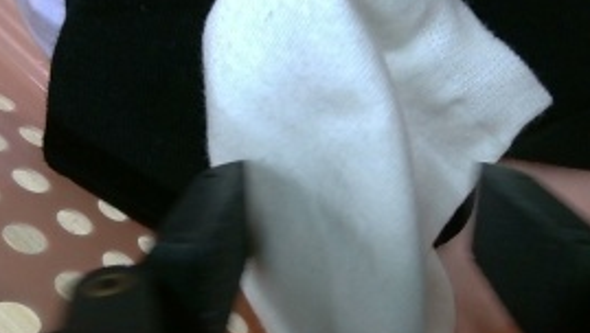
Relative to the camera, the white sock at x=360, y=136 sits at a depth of 0.085 m.
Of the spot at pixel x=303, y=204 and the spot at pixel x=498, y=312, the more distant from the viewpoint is the spot at pixel x=498, y=312.
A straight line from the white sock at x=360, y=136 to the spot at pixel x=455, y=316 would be 0.075 m long.
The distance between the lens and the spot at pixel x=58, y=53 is 0.118 m.
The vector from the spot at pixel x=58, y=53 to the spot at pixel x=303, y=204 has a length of 0.076 m.
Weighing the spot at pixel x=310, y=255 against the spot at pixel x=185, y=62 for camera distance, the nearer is the spot at pixel x=310, y=255.
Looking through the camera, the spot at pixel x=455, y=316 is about 0.132 m away.
